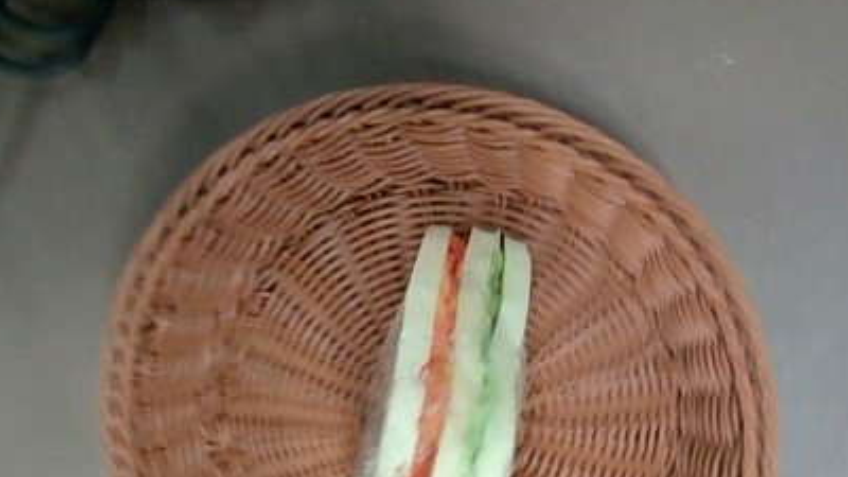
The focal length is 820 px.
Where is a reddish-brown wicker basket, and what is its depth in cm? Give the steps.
Position in the image: (263, 285)
Edges: (104, 416), (772, 416)
Apparent span = 772 - 104 = 668 px
True span ≈ 28.6 cm
Depth = focal length * true span / apparent span = 820 * 28.6 / 668 = 35.1 cm
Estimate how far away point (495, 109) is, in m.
0.320
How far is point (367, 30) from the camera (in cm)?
36.9
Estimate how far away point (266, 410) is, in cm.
39.7
